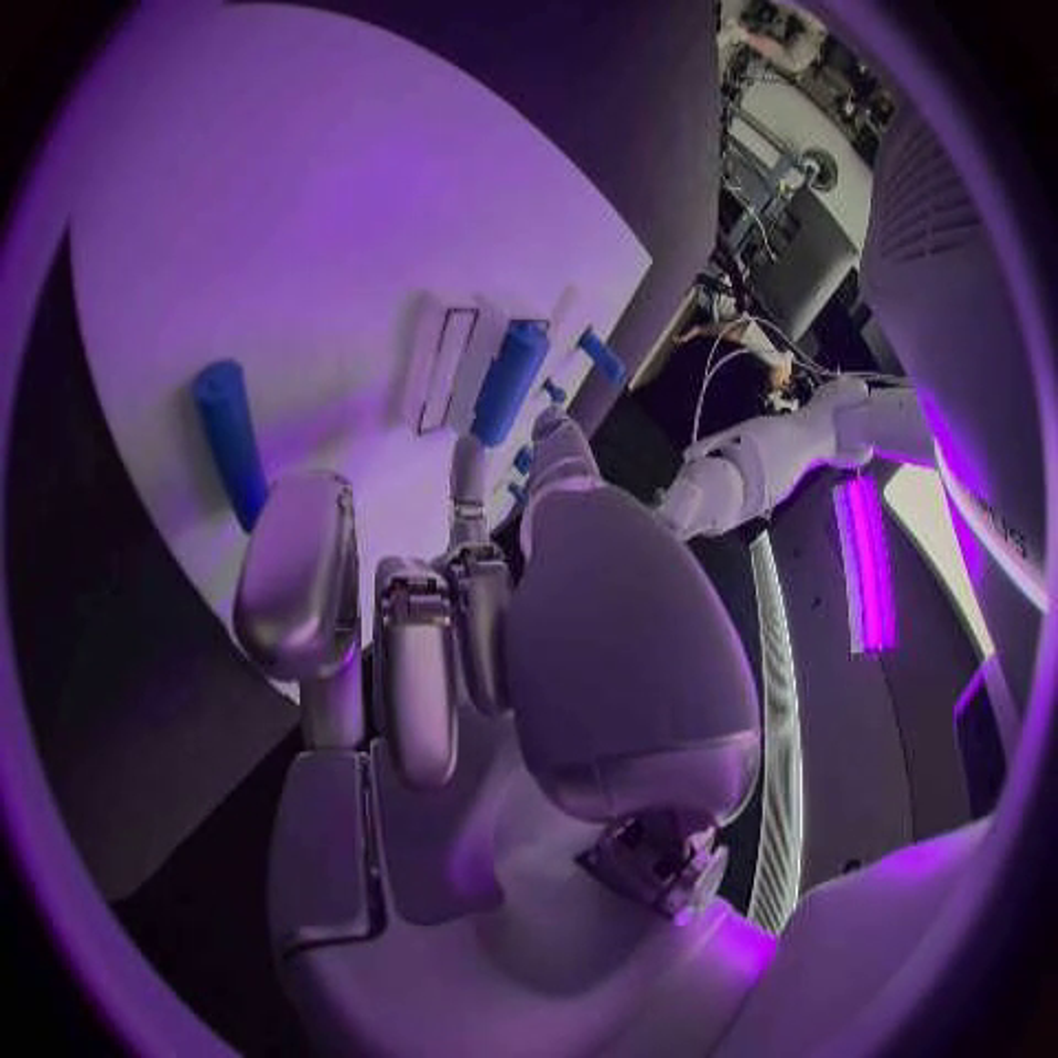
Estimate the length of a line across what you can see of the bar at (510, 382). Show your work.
Physical size ~ 2.2 cm
Edge pixels: (488, 373), (528, 391)
Size in the image = sqrt((528 - 488)**2 + (391 - 373)**2) = 44 px
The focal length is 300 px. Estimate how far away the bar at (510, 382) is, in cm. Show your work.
Distance from the camera = focal length * physical size / size in the image = 300 * 2.2 / 44 = 15.0 cm
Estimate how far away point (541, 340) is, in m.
0.137
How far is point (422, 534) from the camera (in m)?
0.245
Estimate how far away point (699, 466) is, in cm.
34.3
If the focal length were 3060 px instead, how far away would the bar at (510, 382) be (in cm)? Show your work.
Distance from the camera = focal length * physical size / size in the image = 3060 * 2.2 / 44 = 153.0 cm
